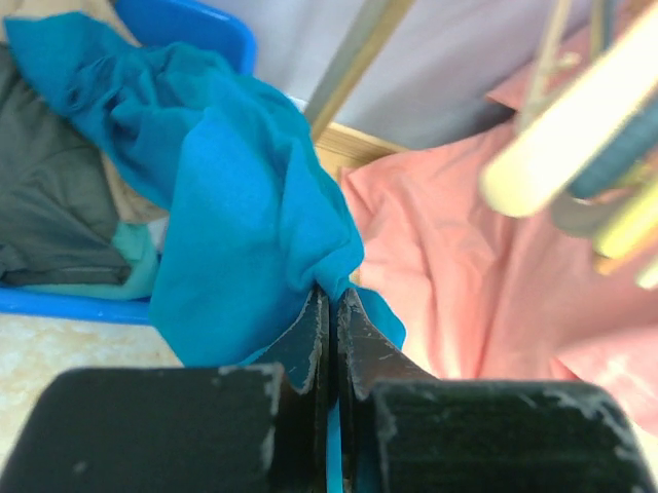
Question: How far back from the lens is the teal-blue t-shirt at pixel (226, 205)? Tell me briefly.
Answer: Estimated at 16.4 centimeters.

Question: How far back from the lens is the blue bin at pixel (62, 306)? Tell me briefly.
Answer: Estimated at 30.1 centimeters.

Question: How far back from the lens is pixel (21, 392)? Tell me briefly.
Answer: Estimated at 37.1 centimeters.

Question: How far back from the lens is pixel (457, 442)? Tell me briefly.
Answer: Estimated at 3.0 centimeters.

